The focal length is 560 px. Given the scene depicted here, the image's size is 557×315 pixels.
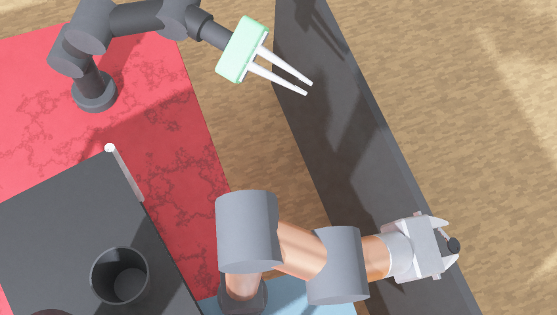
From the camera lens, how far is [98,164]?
3.173 ft

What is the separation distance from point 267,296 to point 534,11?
72.55 inches

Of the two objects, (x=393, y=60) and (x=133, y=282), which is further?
(x=393, y=60)

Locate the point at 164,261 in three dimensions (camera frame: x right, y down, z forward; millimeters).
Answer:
(-186, 170, 907)

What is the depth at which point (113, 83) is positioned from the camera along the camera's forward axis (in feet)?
4.336

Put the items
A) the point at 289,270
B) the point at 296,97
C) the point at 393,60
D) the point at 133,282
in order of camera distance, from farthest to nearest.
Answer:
the point at 393,60 > the point at 296,97 > the point at 133,282 > the point at 289,270

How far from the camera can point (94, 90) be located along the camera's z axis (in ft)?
4.177

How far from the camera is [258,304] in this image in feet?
3.389

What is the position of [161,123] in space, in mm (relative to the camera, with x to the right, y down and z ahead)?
(-278, -82, 1323)

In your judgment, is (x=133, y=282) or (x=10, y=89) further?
(x=10, y=89)

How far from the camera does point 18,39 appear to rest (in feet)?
4.581

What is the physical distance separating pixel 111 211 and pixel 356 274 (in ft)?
1.496

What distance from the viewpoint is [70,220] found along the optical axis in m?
0.927

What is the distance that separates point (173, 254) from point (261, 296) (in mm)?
256

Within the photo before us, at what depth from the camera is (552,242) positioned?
1.938 meters

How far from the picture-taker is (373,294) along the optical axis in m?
1.692

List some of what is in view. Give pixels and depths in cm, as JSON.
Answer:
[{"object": "key", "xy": [450, 242], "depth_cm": 84.6}, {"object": "cup", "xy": [120, 276], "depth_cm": 89.1}]

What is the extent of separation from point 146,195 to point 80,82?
29.1cm
